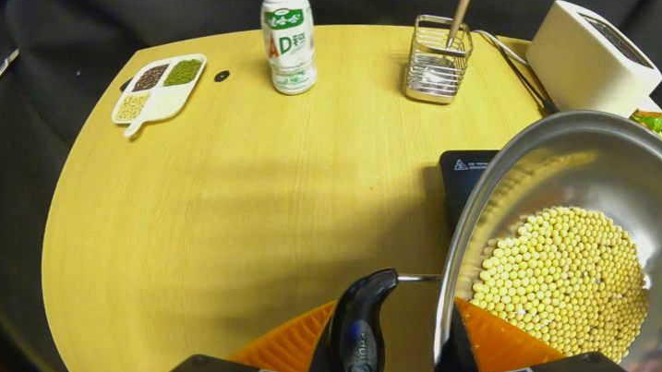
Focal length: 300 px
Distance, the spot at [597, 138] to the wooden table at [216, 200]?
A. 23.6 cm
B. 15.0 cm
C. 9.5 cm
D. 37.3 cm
D
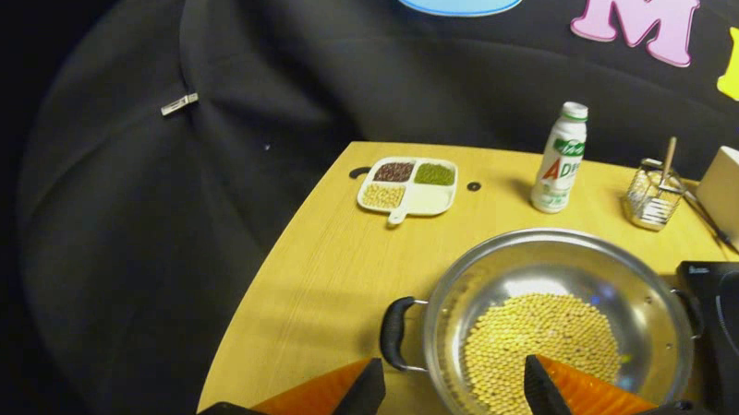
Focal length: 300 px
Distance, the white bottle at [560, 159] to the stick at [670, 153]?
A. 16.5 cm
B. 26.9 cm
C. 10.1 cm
B
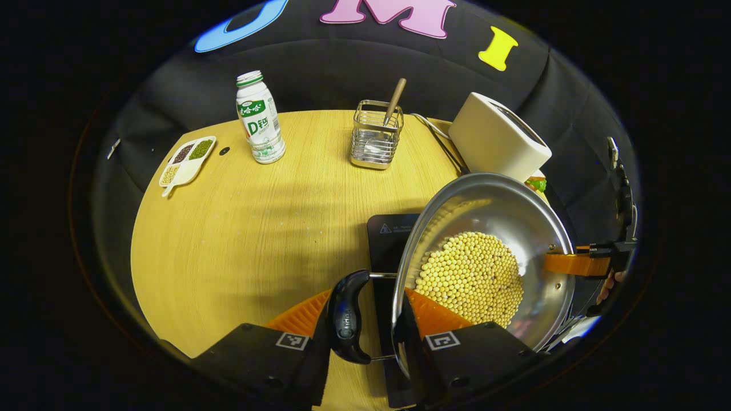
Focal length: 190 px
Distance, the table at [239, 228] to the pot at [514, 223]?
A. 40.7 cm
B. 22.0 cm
A
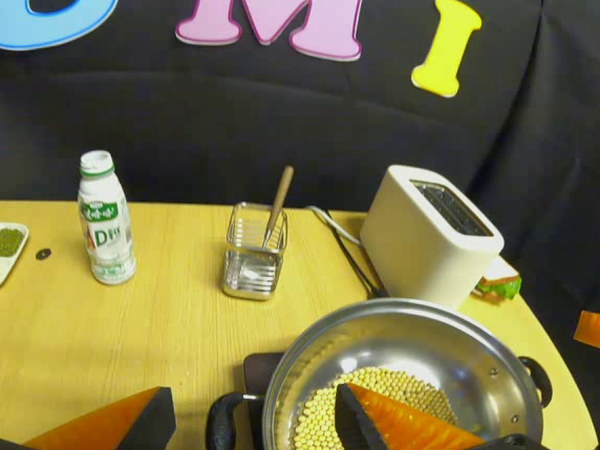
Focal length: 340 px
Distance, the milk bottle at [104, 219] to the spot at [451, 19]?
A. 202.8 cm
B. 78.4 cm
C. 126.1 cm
B
